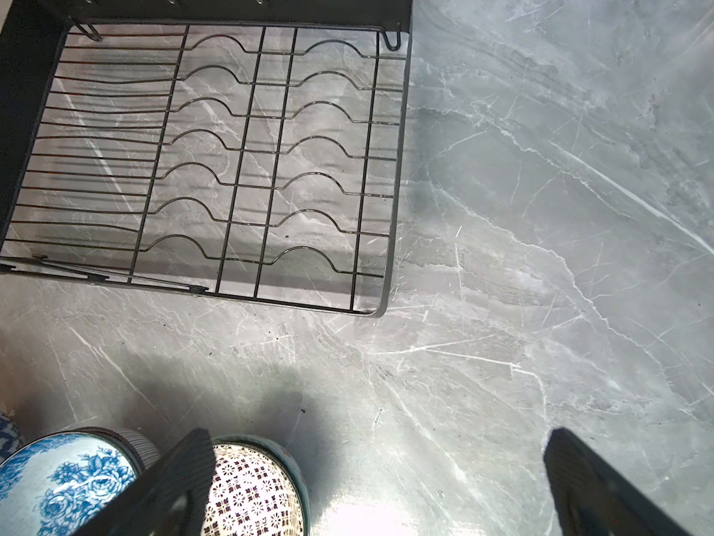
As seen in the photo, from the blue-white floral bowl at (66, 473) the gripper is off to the right.
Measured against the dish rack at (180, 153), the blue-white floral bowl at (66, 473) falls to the left in the image.
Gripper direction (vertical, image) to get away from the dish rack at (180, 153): down.
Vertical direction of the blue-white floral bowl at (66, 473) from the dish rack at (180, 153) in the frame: down
